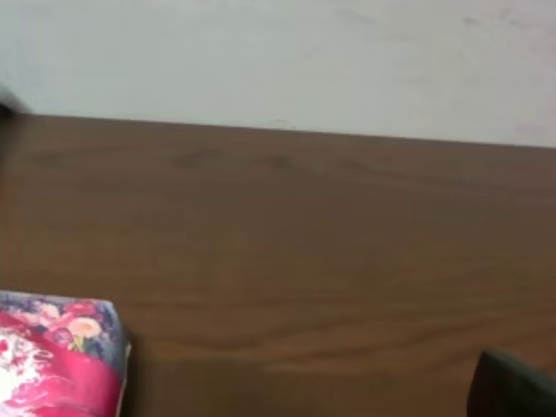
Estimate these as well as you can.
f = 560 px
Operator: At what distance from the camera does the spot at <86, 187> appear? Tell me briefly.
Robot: The estimated depth of the spot at <86, 187> from the camera is 0.457 meters.
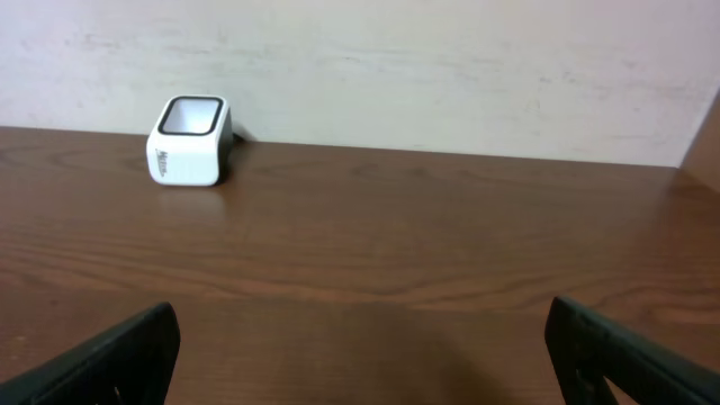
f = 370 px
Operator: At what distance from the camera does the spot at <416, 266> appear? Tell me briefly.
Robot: The estimated depth of the spot at <416, 266> from the camera is 0.365 meters.
